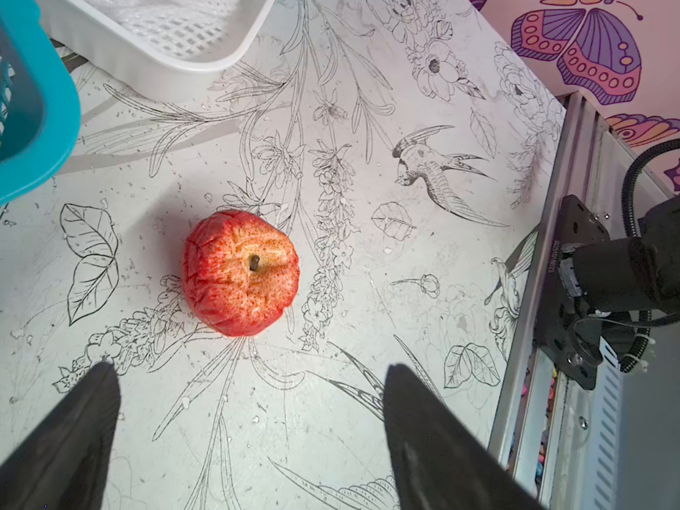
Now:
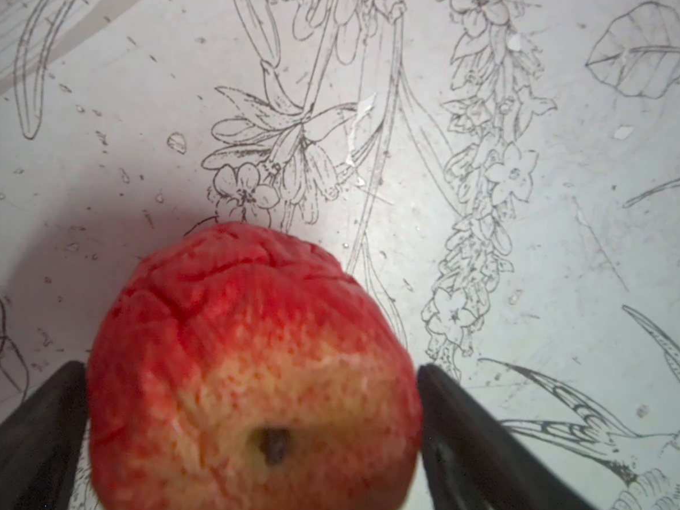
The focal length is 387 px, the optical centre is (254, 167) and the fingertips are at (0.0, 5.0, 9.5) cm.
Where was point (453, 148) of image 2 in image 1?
[318, 235]
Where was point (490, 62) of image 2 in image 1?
[334, 205]
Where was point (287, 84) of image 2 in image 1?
[255, 188]
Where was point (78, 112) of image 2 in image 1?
[173, 173]
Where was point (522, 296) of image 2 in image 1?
[347, 314]
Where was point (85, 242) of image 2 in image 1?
[161, 225]
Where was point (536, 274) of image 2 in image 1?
[353, 305]
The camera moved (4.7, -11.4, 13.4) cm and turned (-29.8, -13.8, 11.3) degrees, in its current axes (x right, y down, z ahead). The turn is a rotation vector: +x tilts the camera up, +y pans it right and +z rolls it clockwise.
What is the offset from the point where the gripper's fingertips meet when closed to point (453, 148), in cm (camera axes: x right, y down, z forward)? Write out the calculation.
In image 1: (318, 235)
Lens distortion: small
Without the rotation = (318, 235) rotated by (29.8, 13.8, -11.3) degrees = (421, -2)
Parallax in y = -2 - 148 = -150 px
Pixels from centre = -2 - 167 = -169 px
Depth = (focal length × move down - pixels from centre × move ahead) / parallax = (387 × (-11.4) - (-169) × 13.4) / (-150) = (-4411.8 - (-2264.6)) / (-150) = -2147.2 / (-150) = 14.3 cm
Right of the camera = (x - centre x) × depth / focal length = (453 - 254) × 14.3 / 387 = 7.4 cm
Down from the camera = (y - centre y) × depth / focal length = (148 - 167) × 14.3 / 387 = -0.7 cm
Offset = (right, down, depth) - fingertips = (7.4, -0.7, 14.3) - (0.0, 5.0, 9.5) = (7.4, -5.7, 4.8) cm
Between the fingers? no
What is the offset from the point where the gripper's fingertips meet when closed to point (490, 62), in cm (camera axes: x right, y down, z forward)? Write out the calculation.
In image 1: (334, 205)
Lens distortion: small, but non-square pixels can throw off triangulation
Depth by eye ≈ 13.4 cm
Right of the camera ≈ 8.2 cm
Down from the camera ≈ -3.4 cm
Offset = (right, down, depth) - fingertips = (8.2, -3.4, 13.4) - (0.0, 5.0, 9.5) = (8.2, -8.4, 3.9) cm
Between the fingers? no
